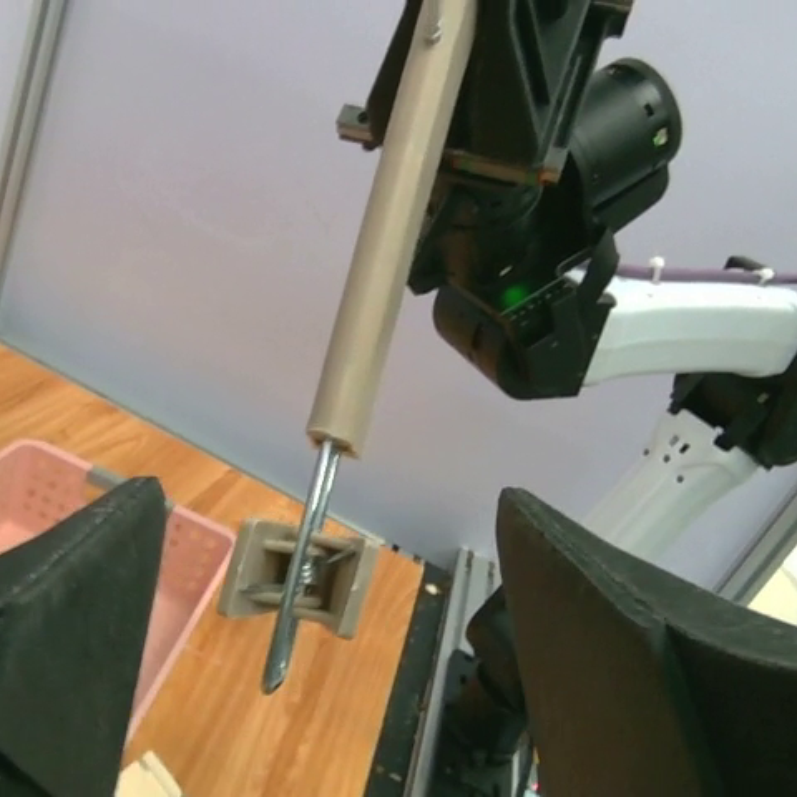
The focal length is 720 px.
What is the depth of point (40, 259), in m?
0.96
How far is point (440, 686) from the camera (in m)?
0.66
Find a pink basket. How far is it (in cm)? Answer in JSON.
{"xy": [32, 485], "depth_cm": 62.2}
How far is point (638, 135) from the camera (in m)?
0.33
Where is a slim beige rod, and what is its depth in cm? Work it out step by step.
Location: (361, 341)
Opposite edges: (365, 215), (419, 229)
Size in pixels = sqrt((419 - 365)^2 + (229 - 215)^2) = 56 px
Actual size: about 1.2 cm
Distance = focal length * actual size / size in pixels = 720 * 1.2 / 56 = 15.4 cm
